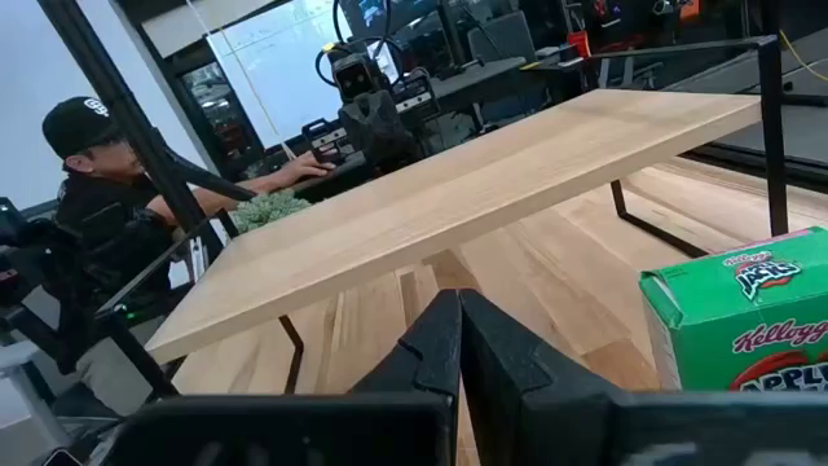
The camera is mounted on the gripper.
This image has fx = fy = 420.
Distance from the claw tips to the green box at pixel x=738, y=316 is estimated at 11.4 cm.
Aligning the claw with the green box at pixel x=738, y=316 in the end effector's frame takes 10.5 cm to the right and 2.5 cm down.
